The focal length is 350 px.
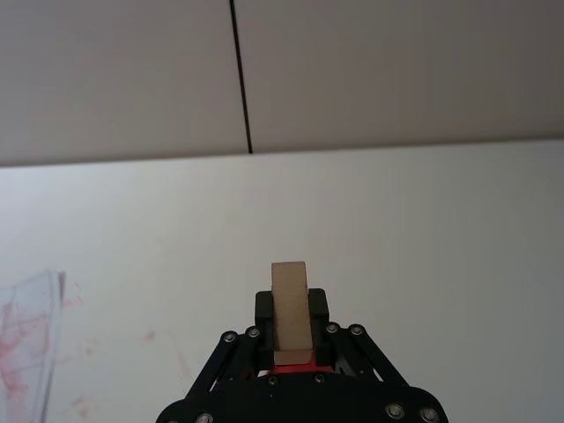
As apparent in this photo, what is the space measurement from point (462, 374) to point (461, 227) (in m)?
0.135

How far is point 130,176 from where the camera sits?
14.62 inches

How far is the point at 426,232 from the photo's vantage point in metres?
0.317

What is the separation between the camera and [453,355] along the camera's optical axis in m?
0.245

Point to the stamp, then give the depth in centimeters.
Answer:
(289, 308), 16.3 centimeters

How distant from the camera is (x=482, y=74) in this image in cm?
33.4

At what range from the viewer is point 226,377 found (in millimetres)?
128

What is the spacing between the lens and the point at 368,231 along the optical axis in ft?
1.044

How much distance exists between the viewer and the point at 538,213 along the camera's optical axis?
32.9 cm

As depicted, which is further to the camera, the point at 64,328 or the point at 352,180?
the point at 352,180

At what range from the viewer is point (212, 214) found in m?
0.334

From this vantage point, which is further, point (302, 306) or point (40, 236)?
point (40, 236)

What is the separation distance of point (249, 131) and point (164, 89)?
95 millimetres

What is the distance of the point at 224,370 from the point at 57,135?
0.358m

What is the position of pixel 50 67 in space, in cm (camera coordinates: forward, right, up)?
(32.2, -21.6, 13.5)

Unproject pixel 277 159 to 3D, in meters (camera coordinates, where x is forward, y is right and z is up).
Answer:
(0.381, -0.004, 0.058)

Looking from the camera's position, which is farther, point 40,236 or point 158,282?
point 40,236

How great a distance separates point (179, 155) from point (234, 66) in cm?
12.5
